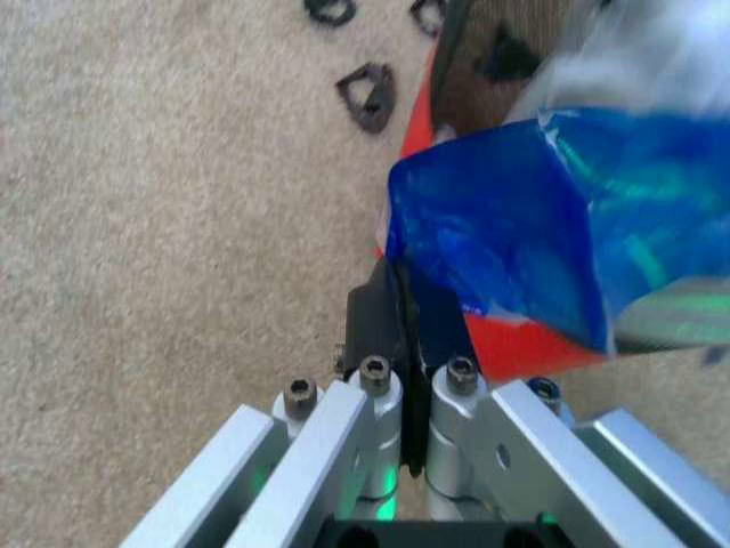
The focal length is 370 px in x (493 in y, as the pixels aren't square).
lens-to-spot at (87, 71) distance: 32.4 centimetres
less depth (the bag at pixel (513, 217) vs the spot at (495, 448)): the spot at (495, 448)
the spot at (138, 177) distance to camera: 31.3 centimetres
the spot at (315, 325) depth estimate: 31.9 centimetres
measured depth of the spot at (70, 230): 28.9 centimetres
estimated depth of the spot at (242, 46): 36.8 centimetres
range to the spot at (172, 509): 6.0 centimetres
